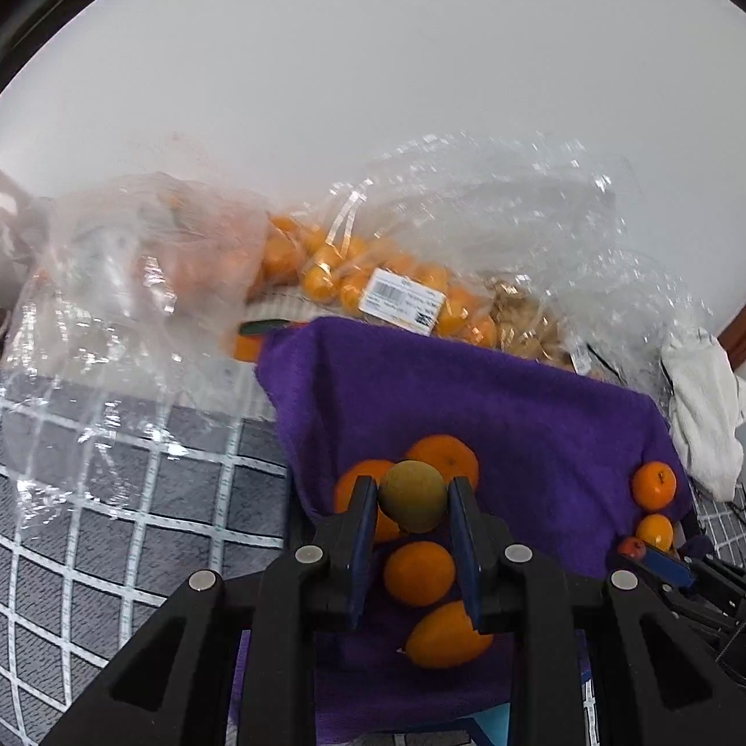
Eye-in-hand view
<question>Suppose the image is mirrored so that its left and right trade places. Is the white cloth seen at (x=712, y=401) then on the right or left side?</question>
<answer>left</answer>
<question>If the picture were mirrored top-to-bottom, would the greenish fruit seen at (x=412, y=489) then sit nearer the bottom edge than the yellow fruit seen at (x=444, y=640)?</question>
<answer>yes</answer>
